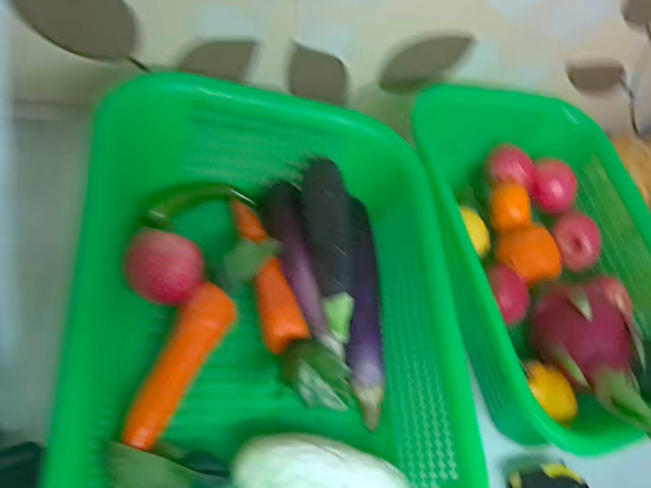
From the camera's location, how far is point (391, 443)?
1.633 feet

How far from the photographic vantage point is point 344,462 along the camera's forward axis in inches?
17.24

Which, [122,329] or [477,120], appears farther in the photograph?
[477,120]

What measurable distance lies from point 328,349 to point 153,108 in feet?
0.727

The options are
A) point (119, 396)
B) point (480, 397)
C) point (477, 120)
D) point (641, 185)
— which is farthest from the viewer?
point (641, 185)

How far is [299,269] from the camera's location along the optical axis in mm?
532

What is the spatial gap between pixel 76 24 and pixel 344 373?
347mm

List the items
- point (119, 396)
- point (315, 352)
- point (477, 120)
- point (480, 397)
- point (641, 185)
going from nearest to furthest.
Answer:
point (119, 396) < point (315, 352) < point (480, 397) < point (477, 120) < point (641, 185)

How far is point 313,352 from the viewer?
506 millimetres

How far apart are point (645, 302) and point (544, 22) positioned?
1.026ft

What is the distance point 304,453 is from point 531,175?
40.9 cm

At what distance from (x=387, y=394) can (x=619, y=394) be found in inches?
7.60

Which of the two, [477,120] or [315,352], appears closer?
[315,352]

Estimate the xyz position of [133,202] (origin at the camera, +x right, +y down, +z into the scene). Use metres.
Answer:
(-0.145, -0.030, 0.535)

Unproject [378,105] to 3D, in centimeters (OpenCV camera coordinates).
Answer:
(6.6, -14.7, 72.0)

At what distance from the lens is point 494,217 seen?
646 millimetres

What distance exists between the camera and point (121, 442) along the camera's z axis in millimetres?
441

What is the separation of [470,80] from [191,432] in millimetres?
475

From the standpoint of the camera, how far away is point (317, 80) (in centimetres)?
67.1

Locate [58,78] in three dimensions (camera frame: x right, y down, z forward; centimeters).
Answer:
(-22.4, -13.4, 60.6)

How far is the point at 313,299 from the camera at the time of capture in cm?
52.2

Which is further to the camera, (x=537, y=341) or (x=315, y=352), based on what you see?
(x=537, y=341)

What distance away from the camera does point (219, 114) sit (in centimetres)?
55.0
